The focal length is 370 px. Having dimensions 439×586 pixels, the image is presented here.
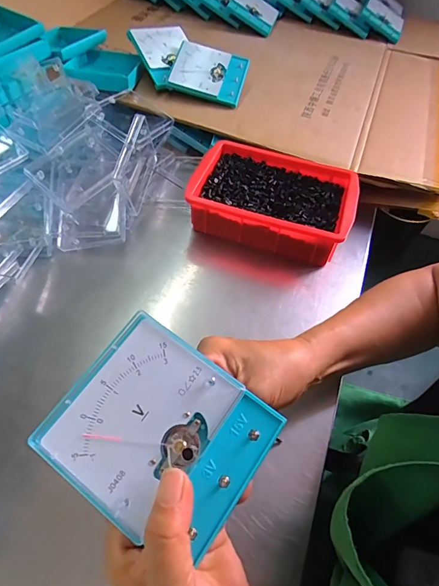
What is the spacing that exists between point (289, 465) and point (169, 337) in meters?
0.183

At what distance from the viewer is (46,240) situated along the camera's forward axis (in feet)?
1.500

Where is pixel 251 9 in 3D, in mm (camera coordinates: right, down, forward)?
(65, -570, 710)

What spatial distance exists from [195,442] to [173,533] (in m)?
0.048

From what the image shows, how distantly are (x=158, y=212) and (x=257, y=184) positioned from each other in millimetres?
143

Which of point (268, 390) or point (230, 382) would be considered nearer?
point (230, 382)

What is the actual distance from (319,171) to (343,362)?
28.3 centimetres

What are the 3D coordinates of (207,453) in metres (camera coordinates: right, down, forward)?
(-0.007, 0.094, 0.223)

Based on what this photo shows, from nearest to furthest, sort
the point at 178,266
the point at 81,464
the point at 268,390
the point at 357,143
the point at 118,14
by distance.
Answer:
the point at 81,464 → the point at 268,390 → the point at 178,266 → the point at 357,143 → the point at 118,14

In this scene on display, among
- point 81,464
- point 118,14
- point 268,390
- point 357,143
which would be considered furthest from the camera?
point 118,14

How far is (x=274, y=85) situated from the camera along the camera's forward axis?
602 millimetres

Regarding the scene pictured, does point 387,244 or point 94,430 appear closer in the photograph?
point 94,430

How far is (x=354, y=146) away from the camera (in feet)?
1.720

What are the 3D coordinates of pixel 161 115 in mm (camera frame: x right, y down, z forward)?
(-87, -266, 537)

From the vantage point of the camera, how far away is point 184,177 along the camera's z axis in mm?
573

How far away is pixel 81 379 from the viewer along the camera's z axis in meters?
0.229

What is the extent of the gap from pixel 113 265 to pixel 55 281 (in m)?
0.069

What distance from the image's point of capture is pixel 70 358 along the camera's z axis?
386 mm

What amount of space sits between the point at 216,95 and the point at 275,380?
461 mm

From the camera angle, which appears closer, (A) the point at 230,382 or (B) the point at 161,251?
(A) the point at 230,382

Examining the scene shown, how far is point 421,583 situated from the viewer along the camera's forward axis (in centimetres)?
21.4

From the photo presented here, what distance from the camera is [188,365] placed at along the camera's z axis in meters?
0.235

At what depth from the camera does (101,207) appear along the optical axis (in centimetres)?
48.6
